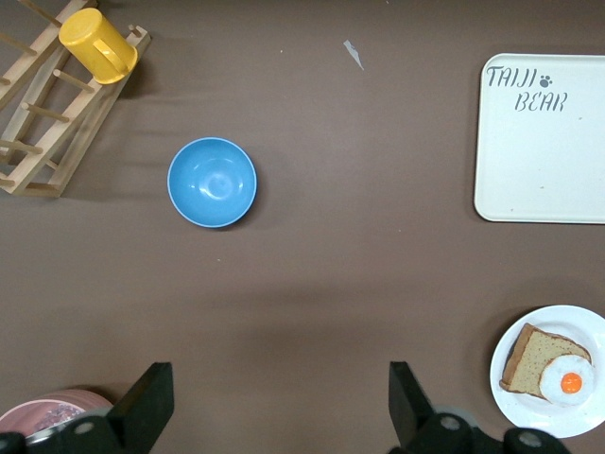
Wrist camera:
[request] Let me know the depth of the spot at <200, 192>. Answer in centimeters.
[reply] 58.7 centimeters
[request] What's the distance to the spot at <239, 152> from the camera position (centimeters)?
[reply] 55.3 centimeters
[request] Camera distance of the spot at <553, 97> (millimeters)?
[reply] 583 millimeters
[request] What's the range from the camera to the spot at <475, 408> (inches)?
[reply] 24.4 inches
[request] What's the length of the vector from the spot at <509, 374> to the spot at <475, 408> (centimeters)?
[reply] 8.9 centimeters
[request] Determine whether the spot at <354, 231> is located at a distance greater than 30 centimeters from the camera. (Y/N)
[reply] Y
